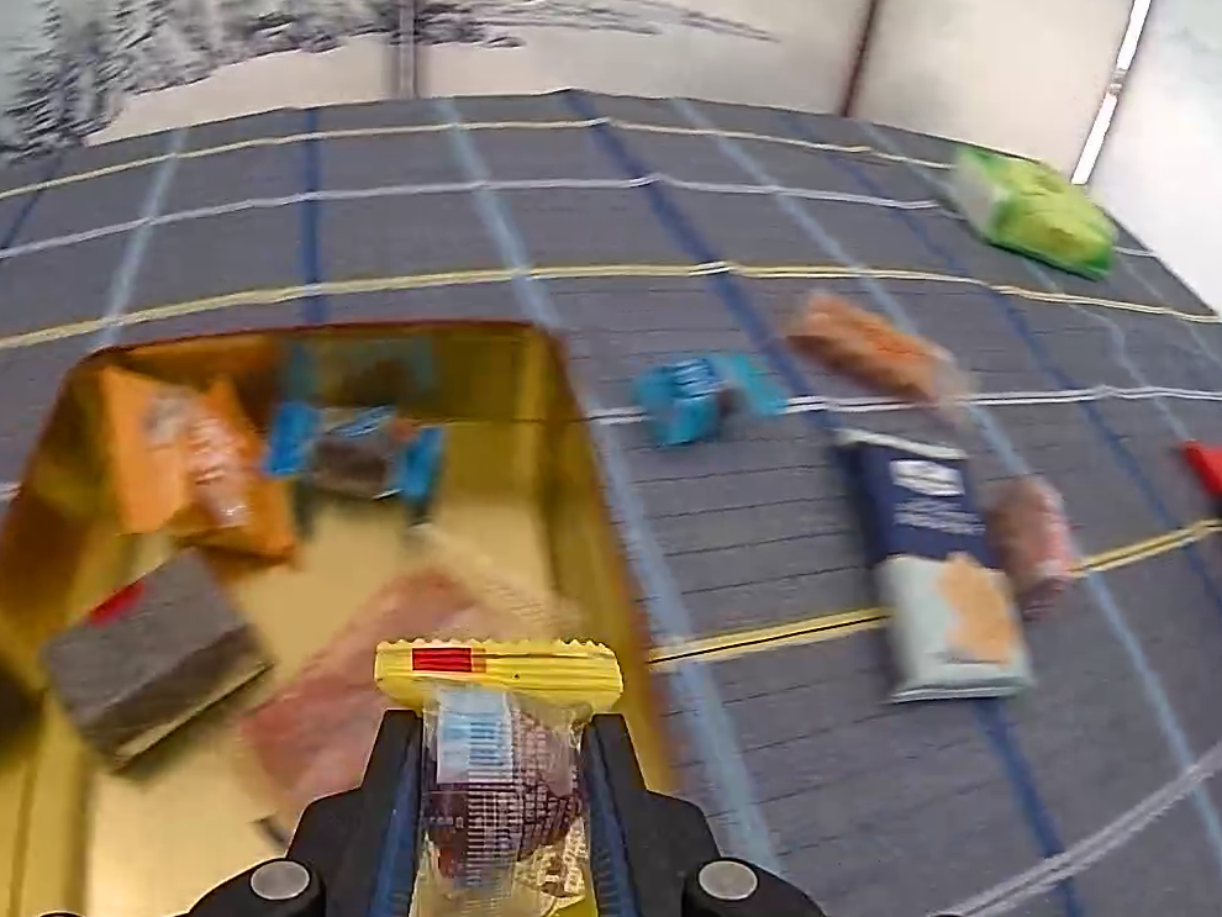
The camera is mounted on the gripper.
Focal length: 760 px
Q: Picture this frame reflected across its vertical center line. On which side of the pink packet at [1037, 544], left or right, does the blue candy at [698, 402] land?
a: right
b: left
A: a: right
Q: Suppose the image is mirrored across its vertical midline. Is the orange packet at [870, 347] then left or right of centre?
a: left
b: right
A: a: left
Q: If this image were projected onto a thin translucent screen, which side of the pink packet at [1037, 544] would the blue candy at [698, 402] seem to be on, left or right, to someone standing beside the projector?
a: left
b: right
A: a: left
